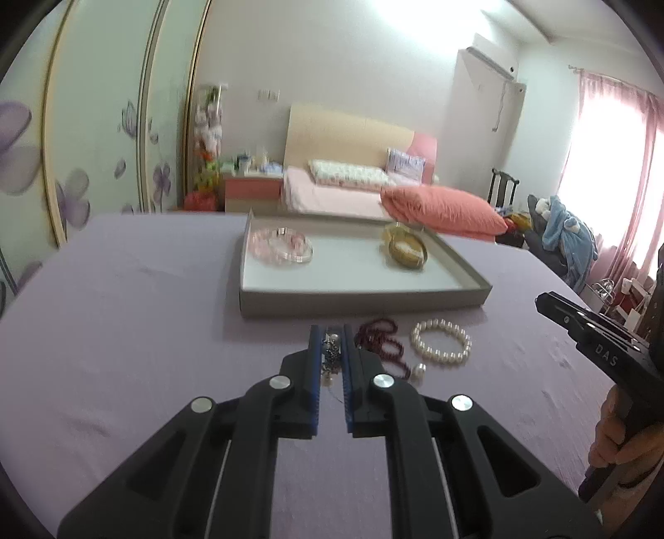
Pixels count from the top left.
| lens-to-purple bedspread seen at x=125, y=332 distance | 0.2 m. |
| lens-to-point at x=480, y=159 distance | 2.5 m. |
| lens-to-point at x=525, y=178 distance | 2.2 m. |
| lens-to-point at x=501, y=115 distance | 2.2 m. |
